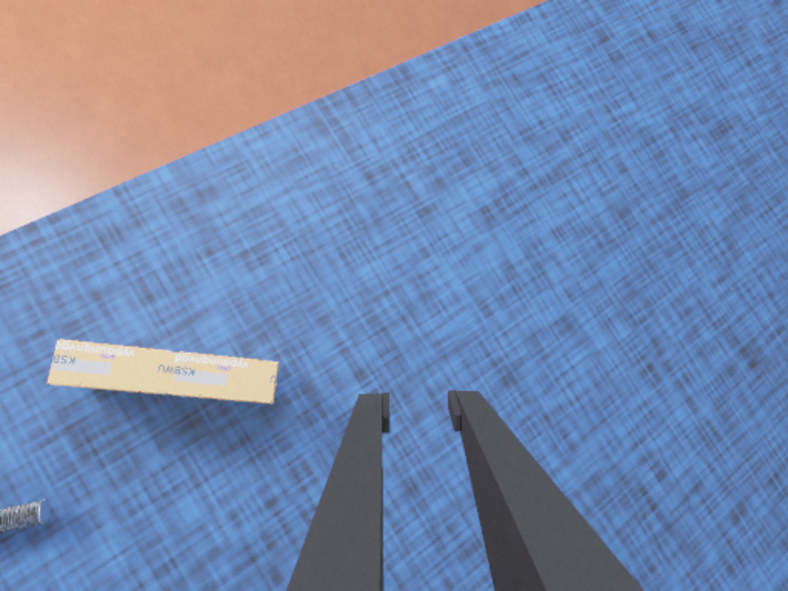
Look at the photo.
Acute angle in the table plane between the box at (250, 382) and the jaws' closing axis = 7 deg
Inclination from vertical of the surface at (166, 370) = 90 deg
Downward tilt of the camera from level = 73 deg
